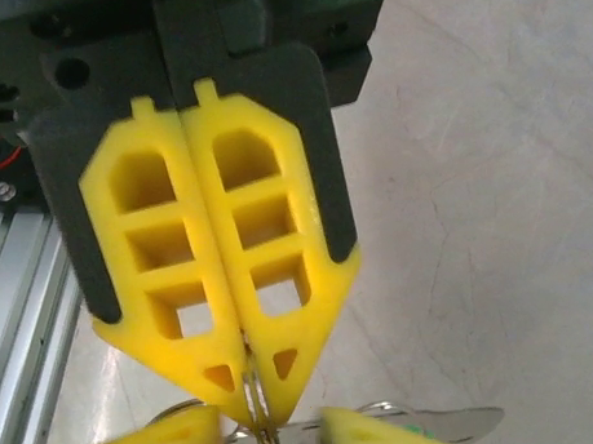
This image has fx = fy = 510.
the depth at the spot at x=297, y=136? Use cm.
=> 9
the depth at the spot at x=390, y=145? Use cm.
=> 38
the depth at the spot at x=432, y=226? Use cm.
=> 35
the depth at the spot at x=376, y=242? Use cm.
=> 34
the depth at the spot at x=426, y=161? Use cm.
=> 38
